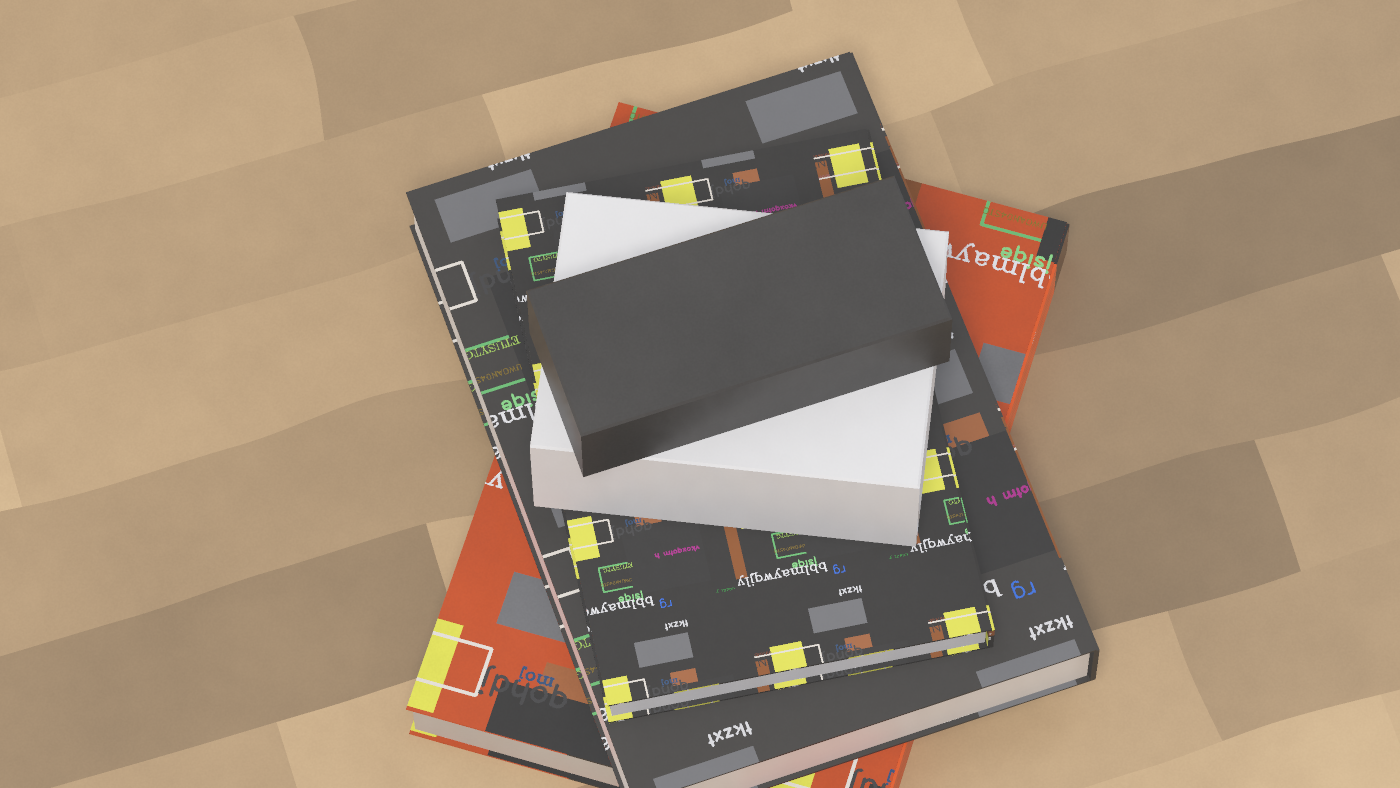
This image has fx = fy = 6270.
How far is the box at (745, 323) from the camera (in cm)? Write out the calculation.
Real size ≈ 13.2 cm
Edge pixels: (549, 385), (929, 265)
Apparent size = √((929 - 549)² + (385 - 265)²) = 398 px
Distance from the camera = focal length × real size / apparent size = 6270 × 13.2 / 398 = 207.9 cm
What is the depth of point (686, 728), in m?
2.11
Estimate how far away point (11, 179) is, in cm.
225.7
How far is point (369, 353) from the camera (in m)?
2.23
